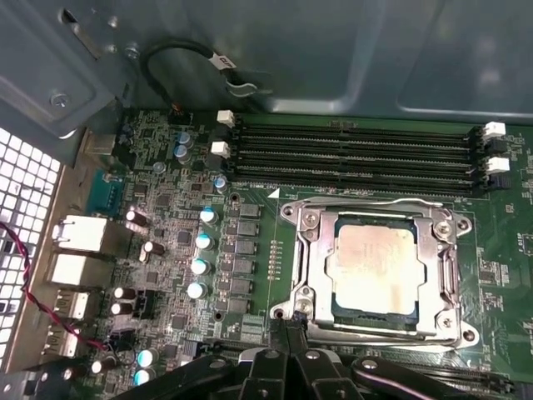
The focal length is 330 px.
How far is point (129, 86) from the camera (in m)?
0.18
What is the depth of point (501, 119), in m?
0.19
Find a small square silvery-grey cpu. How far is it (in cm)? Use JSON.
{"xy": [372, 268], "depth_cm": 16.9}
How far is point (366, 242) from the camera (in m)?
0.17
